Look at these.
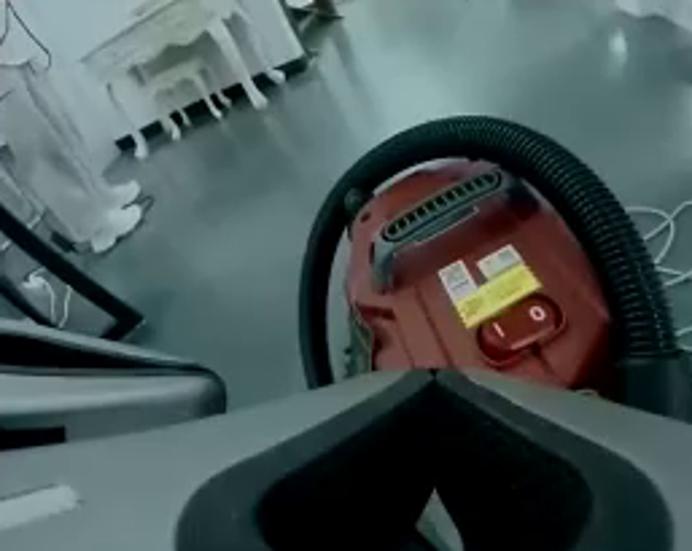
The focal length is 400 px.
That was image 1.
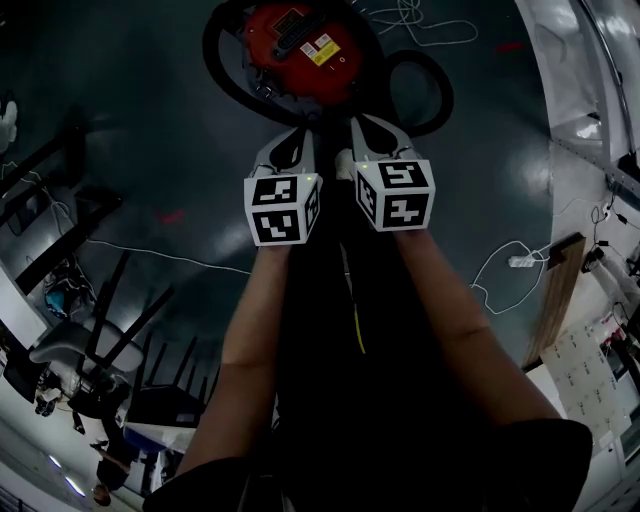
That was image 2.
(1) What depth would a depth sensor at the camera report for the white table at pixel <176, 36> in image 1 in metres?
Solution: 1.93 m
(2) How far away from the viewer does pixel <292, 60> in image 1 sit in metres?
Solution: 2.37 m
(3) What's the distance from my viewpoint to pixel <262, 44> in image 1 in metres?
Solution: 2.28 m
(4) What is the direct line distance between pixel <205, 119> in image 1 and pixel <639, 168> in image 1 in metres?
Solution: 2.59 m
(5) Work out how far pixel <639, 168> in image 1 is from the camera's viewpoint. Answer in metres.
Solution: 0.75 m
